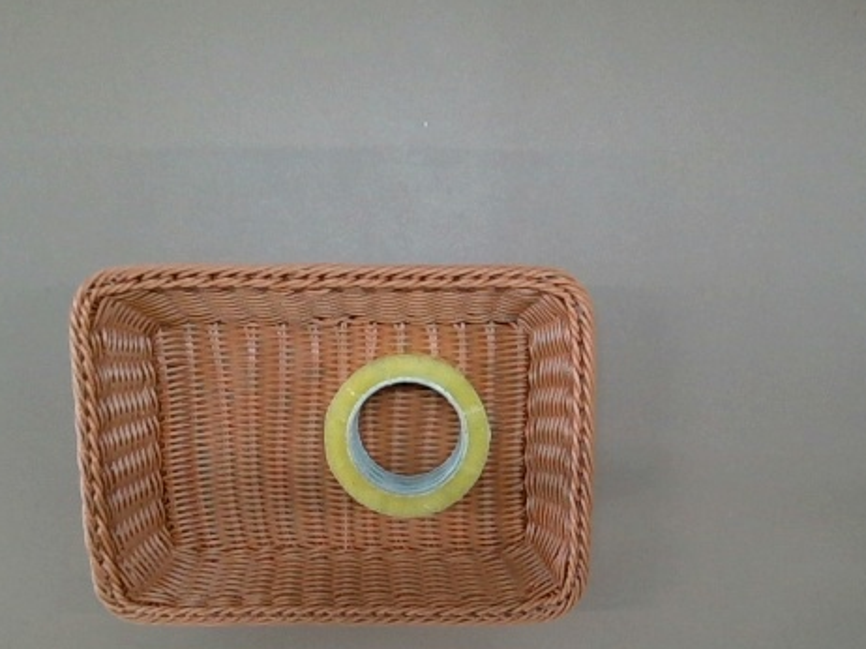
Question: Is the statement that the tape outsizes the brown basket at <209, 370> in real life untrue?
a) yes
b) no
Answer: a)

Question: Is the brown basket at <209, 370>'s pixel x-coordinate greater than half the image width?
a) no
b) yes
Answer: a)

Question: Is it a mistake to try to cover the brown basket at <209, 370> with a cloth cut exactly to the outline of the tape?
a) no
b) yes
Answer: b)

